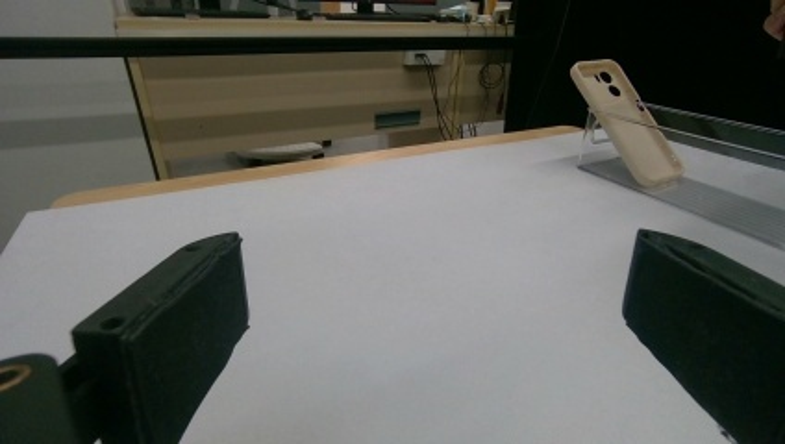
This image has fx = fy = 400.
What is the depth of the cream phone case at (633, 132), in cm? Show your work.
Physical size ~ 17.3 cm
Endpoints: (589, 62), (665, 182)
Size in the image = sqrt((665 - 589)**2 + (182 - 62)**2) = 142 px
Depth = focal length * physical size / size in the image = 400 * 17.3 / 142 = 48.7 cm
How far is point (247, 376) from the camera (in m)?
0.204
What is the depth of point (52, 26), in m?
1.027
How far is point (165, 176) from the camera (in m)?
1.336
